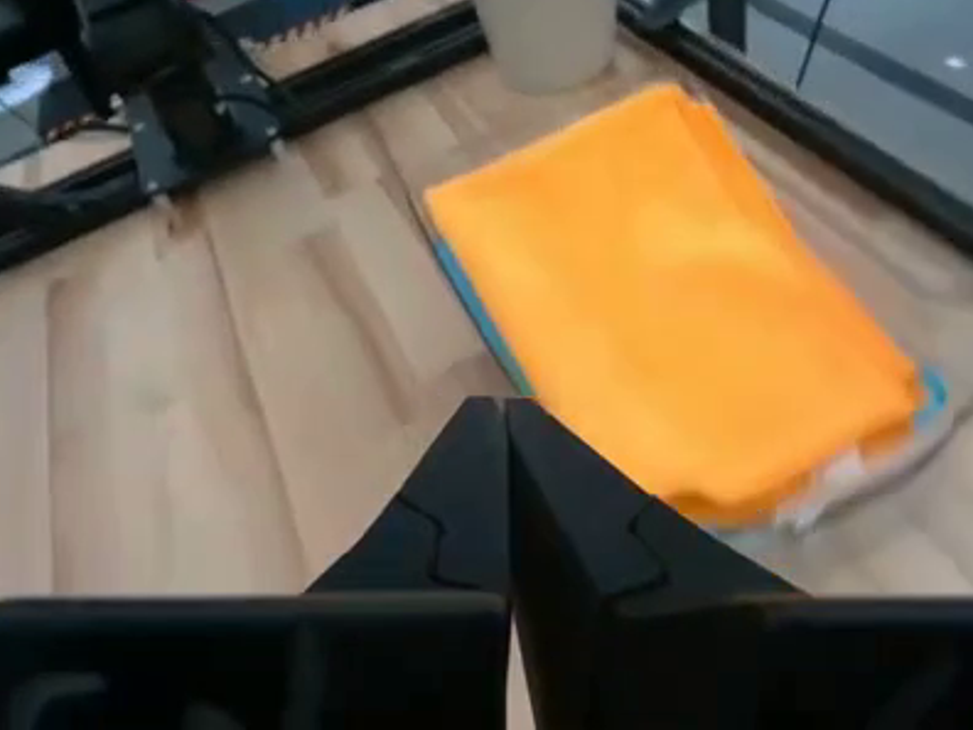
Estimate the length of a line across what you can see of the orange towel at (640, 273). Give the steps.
True span ≈ 20.6 cm
Endpoints: (538, 143), (807, 485)
Span in pixels = √((807 - 538)² + (485 - 143)²) = 435 px
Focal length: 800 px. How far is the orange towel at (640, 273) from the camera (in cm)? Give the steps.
Distance = focal length · true span / span in pixels = 800 · 20.6 / 435 = 37.9 cm
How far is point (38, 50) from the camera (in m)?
0.95
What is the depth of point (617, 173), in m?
0.40
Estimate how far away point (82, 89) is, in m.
0.90
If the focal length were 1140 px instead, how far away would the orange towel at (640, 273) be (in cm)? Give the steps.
Distance = focal length · true span / span in pixels = 1140 · 20.6 / 435 = 54.0 cm
